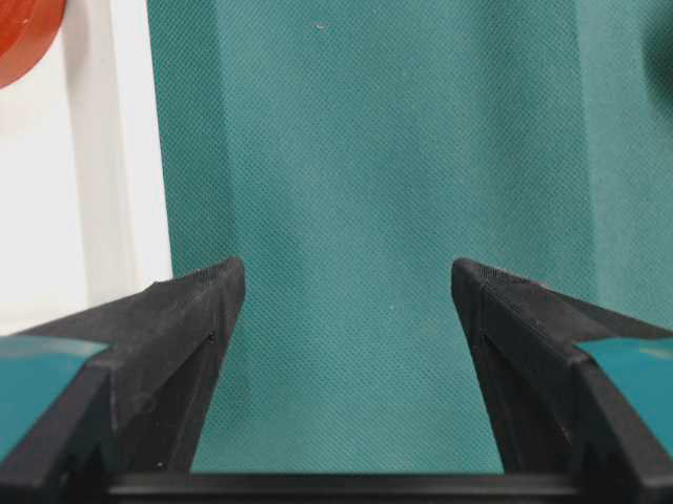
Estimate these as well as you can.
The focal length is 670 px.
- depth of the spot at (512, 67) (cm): 22
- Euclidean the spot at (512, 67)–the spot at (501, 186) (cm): 4
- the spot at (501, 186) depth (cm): 22
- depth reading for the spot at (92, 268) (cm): 23
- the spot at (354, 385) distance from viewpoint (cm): 23
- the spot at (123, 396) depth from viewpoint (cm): 10
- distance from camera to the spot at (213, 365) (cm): 15
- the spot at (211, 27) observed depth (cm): 23
